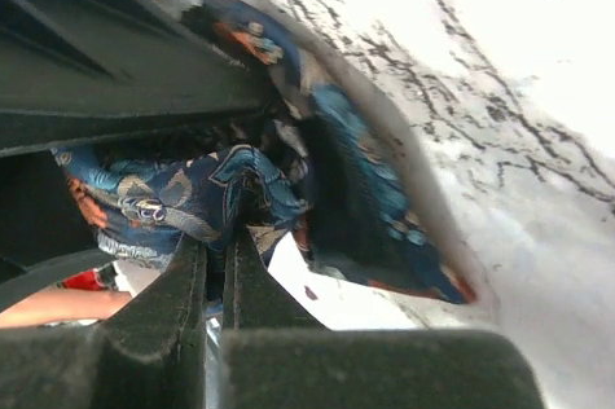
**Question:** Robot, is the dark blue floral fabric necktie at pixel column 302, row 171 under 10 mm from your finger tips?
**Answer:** no

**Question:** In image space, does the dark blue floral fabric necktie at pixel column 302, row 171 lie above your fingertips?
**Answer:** yes

